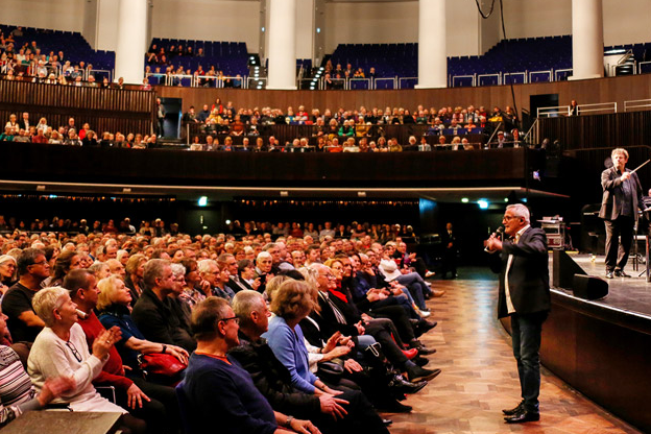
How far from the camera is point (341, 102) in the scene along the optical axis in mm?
21521

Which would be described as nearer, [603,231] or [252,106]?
[603,231]

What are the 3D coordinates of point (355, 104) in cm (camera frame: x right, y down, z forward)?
(89, -337, 2151)

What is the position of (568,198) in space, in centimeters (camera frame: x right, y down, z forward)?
(574, -43, 1690)

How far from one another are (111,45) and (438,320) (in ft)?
60.2

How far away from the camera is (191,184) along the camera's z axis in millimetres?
18236

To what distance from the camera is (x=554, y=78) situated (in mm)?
21938

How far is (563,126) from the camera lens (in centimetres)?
1755

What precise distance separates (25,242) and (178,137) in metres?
11.0

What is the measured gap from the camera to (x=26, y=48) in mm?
23144

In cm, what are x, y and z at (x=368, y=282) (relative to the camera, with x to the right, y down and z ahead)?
(48, 72, 806)

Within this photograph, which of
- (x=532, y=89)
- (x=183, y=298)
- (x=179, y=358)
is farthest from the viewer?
(x=532, y=89)

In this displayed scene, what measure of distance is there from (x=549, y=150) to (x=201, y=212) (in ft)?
30.9

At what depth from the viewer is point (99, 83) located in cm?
1978

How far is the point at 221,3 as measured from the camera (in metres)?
26.4

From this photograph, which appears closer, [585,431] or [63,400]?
[63,400]

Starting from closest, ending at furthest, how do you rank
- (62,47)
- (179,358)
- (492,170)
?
(179,358) → (492,170) → (62,47)

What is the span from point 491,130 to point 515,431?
46.1 ft

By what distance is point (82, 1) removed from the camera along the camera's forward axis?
25.5 m

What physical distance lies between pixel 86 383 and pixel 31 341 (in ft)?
3.72

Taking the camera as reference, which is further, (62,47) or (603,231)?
(62,47)

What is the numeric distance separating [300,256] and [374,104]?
14.6 metres

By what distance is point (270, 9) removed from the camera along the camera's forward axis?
72.8ft
